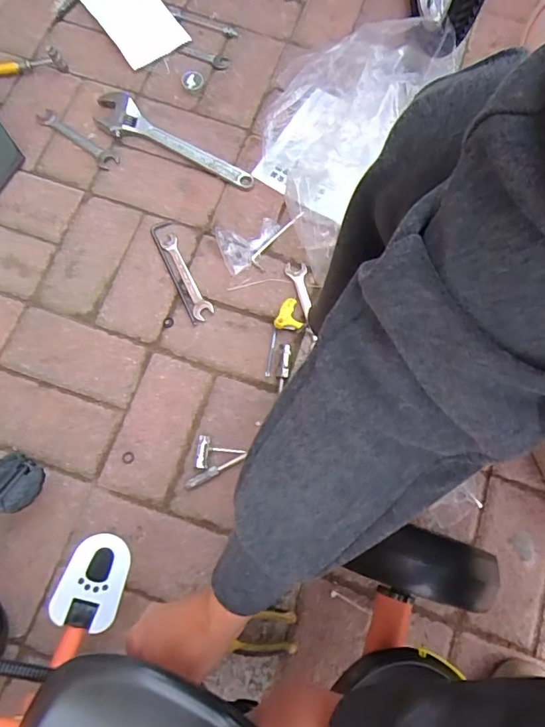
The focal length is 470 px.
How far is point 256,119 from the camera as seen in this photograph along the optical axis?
29.98 inches

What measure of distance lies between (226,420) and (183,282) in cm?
21.4

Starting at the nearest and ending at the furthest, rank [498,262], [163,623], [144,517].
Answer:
[498,262]
[163,623]
[144,517]

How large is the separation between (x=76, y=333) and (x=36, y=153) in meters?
0.297

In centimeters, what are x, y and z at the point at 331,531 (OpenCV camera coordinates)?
(3.7, 10.5, 29.3)

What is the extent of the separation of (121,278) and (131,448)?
0.250m

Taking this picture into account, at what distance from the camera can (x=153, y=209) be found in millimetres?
717

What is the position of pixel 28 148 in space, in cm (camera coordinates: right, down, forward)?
(-37.2, -32.8, 71.4)

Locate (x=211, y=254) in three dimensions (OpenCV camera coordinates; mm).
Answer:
(-91, -163, 700)

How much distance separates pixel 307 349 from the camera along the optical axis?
0.673 metres

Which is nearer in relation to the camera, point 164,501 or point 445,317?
point 445,317

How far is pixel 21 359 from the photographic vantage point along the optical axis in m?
0.641

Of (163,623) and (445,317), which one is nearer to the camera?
(445,317)

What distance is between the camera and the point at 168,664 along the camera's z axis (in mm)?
349

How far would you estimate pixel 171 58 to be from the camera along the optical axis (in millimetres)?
737

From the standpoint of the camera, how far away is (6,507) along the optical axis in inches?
20.68

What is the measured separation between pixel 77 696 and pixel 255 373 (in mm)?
441

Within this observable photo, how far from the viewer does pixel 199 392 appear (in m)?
0.655

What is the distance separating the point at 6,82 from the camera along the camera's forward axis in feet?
2.299

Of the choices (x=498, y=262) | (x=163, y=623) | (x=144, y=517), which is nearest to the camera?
(x=498, y=262)

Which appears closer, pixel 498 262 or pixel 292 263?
pixel 498 262

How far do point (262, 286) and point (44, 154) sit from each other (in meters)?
0.395

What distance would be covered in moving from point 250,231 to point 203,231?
0.235ft
